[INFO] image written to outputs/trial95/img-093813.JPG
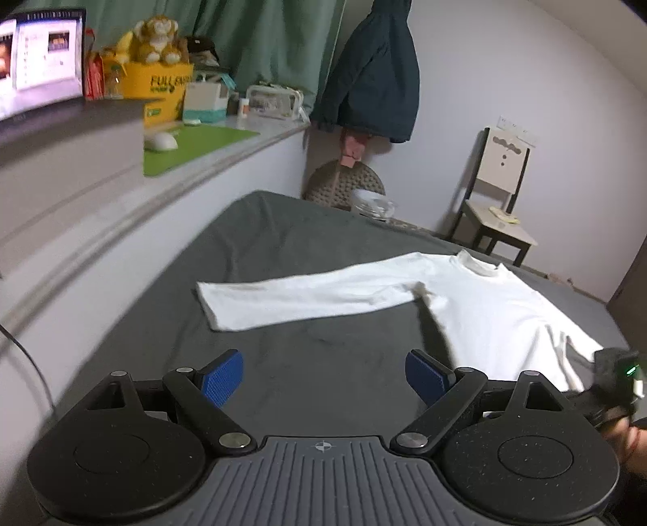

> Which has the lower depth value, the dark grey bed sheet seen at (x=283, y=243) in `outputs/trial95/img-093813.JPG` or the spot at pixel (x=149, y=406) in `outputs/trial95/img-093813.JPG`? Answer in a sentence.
Of the spot at pixel (x=149, y=406) in `outputs/trial95/img-093813.JPG` and the dark grey bed sheet seen at (x=283, y=243) in `outputs/trial95/img-093813.JPG`, the one nearer the lens is the spot at pixel (x=149, y=406) in `outputs/trial95/img-093813.JPG`.
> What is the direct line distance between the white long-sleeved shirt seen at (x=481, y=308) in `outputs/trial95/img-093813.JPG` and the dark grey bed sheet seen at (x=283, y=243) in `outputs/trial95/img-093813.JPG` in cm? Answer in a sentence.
A string stretched from the white long-sleeved shirt seen at (x=481, y=308) in `outputs/trial95/img-093813.JPG` to the dark grey bed sheet seen at (x=283, y=243) in `outputs/trial95/img-093813.JPG` would measure 43.7cm.
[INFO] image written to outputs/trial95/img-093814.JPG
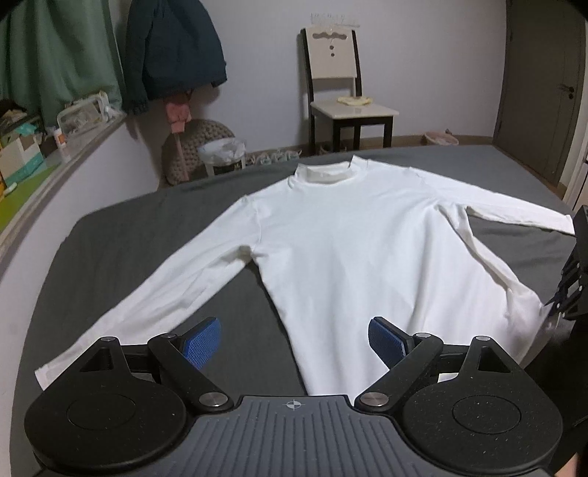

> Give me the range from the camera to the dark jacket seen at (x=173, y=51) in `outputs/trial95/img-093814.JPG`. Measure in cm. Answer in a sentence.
The camera depth at the dark jacket seen at (x=173, y=51) in `outputs/trial95/img-093814.JPG` is 89.3cm.
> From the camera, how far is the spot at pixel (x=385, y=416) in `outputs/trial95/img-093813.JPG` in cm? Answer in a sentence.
The camera is separated from the spot at pixel (x=385, y=416) in `outputs/trial95/img-093813.JPG` by 33.3cm.
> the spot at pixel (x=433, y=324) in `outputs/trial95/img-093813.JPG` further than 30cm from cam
yes
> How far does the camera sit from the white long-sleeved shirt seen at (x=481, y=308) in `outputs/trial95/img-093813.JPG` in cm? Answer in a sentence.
From where the picture was taken, the white long-sleeved shirt seen at (x=481, y=308) in `outputs/trial95/img-093813.JPG` is about 57.6cm away.
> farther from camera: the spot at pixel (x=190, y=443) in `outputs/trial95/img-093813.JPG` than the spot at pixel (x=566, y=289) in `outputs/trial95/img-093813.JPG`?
no
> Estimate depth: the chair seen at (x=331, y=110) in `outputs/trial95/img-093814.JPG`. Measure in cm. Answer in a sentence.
The distance between the lens and the chair seen at (x=331, y=110) in `outputs/trial95/img-093814.JPG` is 135.4cm.
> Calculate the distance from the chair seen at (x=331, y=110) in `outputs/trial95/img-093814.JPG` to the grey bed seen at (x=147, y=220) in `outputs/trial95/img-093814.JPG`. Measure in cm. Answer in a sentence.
The chair seen at (x=331, y=110) in `outputs/trial95/img-093814.JPG` and the grey bed seen at (x=147, y=220) in `outputs/trial95/img-093814.JPG` are 120.7cm apart.
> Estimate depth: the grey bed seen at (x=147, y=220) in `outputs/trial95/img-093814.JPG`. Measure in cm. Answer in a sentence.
The distance from the camera to the grey bed seen at (x=147, y=220) in `outputs/trial95/img-093814.JPG` is 55.0cm.
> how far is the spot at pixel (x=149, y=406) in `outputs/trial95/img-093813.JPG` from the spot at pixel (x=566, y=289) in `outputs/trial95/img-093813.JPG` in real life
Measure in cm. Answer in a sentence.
The real-world distance between the spot at pixel (x=566, y=289) in `outputs/trial95/img-093813.JPG` and the spot at pixel (x=149, y=406) in `outputs/trial95/img-093813.JPG` is approximately 119.3cm.
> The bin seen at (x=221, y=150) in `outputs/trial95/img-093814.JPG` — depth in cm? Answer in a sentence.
The bin seen at (x=221, y=150) in `outputs/trial95/img-093814.JPG` sits 136.5cm from the camera.
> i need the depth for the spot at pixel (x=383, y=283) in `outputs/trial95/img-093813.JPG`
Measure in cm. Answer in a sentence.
The estimated depth of the spot at pixel (x=383, y=283) in `outputs/trial95/img-093813.JPG` from the camera is 55.1cm.
